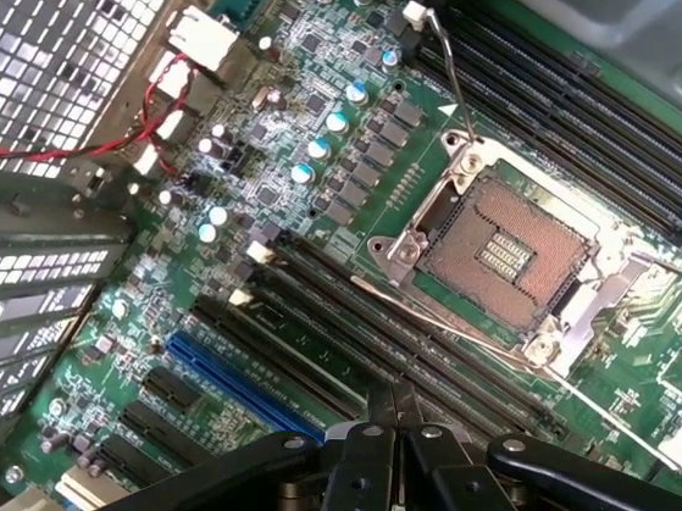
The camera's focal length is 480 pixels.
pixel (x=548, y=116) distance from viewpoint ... 8 inches
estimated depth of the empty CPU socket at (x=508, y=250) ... 8 inches
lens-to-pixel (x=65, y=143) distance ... 7 inches
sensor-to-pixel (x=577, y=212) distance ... 8 inches
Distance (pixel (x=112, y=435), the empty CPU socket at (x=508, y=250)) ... 8 inches
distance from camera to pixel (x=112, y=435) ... 9 inches
